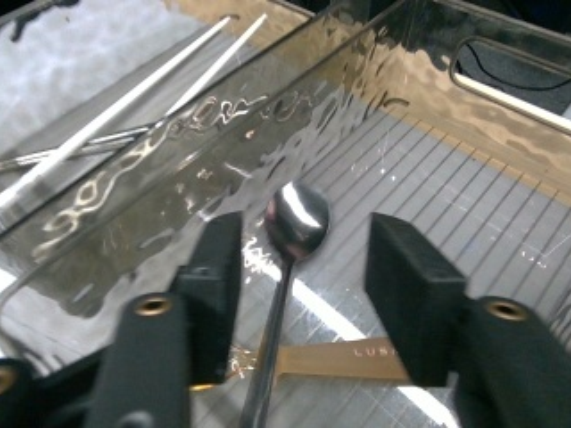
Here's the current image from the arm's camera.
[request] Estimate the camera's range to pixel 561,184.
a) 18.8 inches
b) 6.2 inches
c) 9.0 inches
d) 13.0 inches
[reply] c) 9.0 inches
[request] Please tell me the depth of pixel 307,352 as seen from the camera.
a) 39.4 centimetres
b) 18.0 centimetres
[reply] b) 18.0 centimetres
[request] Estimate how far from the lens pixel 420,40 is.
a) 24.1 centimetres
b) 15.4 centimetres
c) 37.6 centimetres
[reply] a) 24.1 centimetres
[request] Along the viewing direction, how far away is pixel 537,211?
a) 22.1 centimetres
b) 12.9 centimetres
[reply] a) 22.1 centimetres
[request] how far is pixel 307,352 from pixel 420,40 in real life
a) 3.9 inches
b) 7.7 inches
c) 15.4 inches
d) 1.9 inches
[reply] b) 7.7 inches
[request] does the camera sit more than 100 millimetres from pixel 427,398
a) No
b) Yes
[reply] b) Yes
